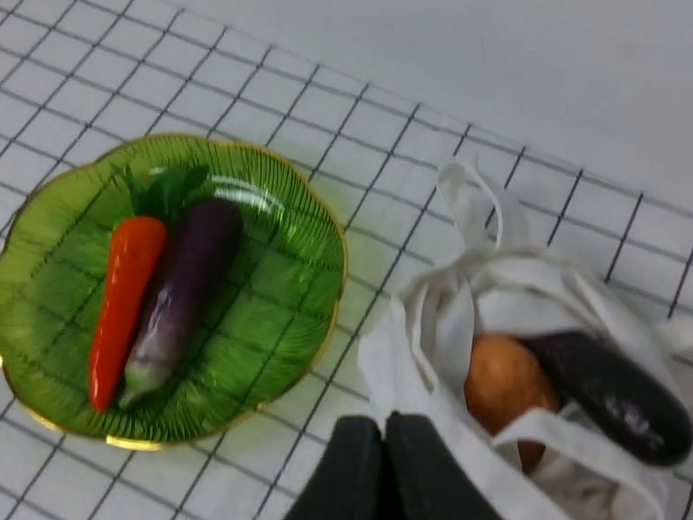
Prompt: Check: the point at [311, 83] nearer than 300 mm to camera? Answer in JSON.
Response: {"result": false}

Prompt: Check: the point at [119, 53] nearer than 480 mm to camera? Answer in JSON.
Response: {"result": false}

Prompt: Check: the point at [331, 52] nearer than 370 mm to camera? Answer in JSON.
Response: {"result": false}

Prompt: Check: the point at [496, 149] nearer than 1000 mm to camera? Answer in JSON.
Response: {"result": true}

